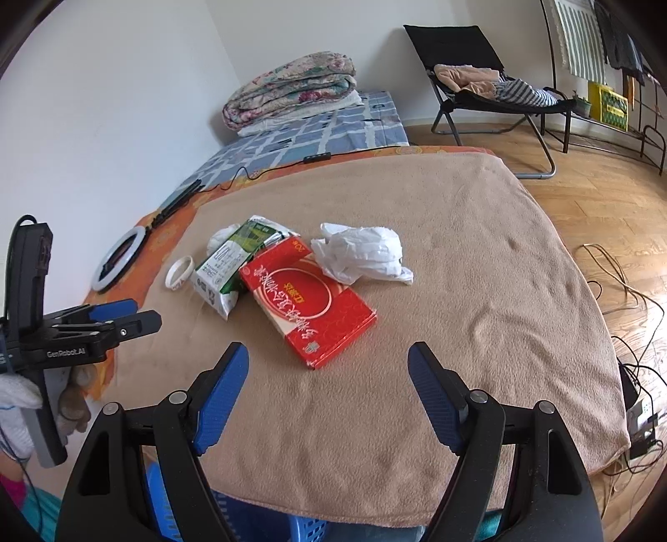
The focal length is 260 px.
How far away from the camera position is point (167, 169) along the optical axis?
0.923 m

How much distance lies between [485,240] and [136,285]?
64.5 cm

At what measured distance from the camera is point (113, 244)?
68.5 cm

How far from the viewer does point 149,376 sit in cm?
26.3

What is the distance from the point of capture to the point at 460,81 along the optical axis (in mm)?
807

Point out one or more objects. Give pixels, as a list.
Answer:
- blue basket [267,527]
- black folding chair [455,47]

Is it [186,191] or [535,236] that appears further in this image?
[186,191]

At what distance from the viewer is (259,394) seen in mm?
220

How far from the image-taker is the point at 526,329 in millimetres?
185

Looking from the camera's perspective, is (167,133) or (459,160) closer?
(459,160)

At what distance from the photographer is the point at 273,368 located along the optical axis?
0.232 meters

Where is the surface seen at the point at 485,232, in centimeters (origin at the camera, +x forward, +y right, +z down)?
(27.9, 20.0, -5.7)

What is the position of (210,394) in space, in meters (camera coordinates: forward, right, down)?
(0.074, -0.040, 0.040)

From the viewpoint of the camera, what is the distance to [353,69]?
36.19 inches

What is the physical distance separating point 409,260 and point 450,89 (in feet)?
3.362

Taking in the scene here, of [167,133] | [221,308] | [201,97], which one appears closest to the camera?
[221,308]

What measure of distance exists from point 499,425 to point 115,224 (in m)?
1.076

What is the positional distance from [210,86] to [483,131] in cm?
170.4
